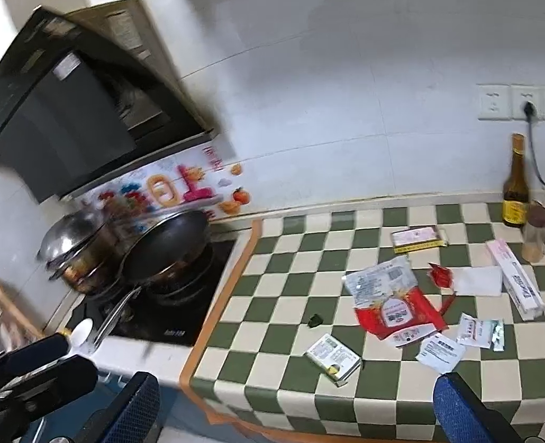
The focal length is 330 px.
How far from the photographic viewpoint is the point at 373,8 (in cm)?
58.5

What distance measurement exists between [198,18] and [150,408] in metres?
0.86

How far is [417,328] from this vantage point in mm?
550

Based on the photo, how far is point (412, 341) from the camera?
532mm

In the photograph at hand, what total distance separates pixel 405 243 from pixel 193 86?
696 millimetres

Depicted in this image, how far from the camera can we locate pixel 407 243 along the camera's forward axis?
2.436ft

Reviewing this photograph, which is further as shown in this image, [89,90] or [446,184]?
[446,184]

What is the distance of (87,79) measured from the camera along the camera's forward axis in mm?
605

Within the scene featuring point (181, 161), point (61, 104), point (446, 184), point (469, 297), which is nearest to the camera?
point (469, 297)

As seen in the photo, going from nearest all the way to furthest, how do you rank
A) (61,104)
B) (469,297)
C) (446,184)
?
(469,297) → (61,104) → (446,184)

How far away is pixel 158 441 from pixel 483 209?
174.8cm

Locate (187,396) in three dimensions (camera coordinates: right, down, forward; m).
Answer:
(-0.230, 0.440, 0.727)

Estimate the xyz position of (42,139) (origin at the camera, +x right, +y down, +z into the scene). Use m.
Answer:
(-0.664, -0.271, 0.748)

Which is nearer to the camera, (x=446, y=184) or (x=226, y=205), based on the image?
(x=446, y=184)

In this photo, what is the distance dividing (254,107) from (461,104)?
51.9cm

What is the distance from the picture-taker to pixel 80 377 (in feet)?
0.43

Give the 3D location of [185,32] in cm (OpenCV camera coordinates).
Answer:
(-23.1, -50.7, 73.2)

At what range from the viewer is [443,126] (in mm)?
700

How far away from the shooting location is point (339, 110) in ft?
2.52

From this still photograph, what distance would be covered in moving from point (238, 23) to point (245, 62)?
107mm

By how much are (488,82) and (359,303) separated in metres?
0.61

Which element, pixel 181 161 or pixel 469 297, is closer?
pixel 469 297

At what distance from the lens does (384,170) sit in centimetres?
82.7
